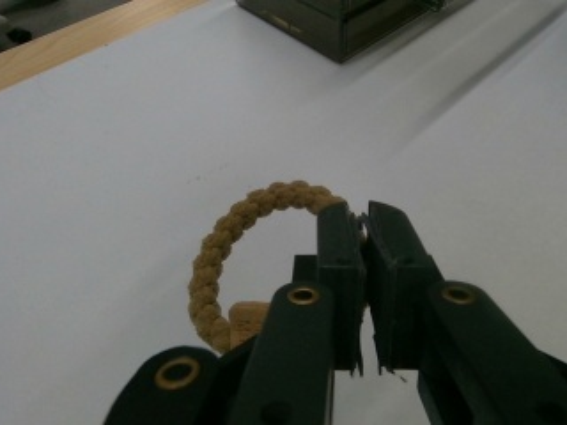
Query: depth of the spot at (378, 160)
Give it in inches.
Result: roughly 9.4 inches
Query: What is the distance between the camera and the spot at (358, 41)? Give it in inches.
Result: roughly 11.6 inches
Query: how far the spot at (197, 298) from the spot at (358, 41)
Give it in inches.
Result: roughly 10.2 inches
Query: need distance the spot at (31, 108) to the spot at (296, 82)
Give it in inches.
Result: roughly 7.6 inches
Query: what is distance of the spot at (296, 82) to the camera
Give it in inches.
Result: roughly 11.4 inches
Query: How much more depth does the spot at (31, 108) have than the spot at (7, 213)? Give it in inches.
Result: roughly 2.1 inches
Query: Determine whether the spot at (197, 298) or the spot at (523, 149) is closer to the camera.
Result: the spot at (197, 298)
